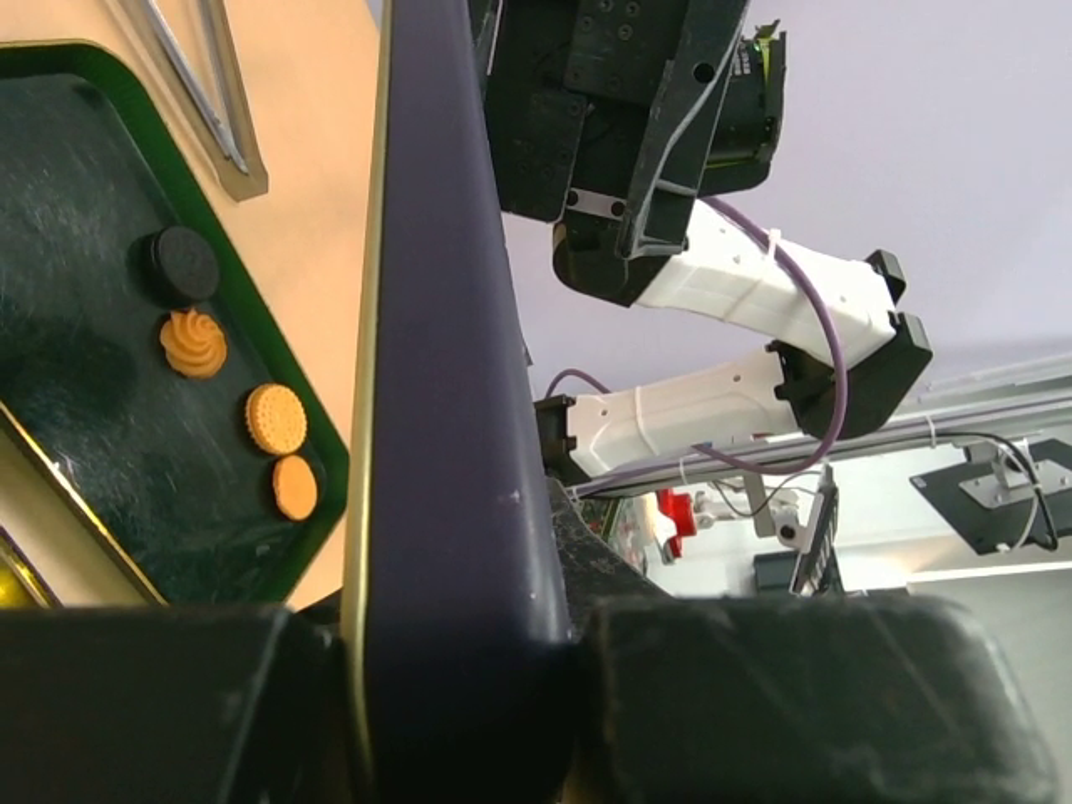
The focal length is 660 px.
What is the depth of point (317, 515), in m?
0.461
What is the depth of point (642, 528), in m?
1.260
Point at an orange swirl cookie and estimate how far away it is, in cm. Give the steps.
Location: (191, 339)
Endpoints: (193, 310), (193, 377)
Size in pixels = 377 - 310 = 67 px
Real size ~ 4.0 cm
Depth = focal length * real size / size in pixels = 660 * 4.0 / 67 = 39.4 cm
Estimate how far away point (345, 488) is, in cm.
48.3
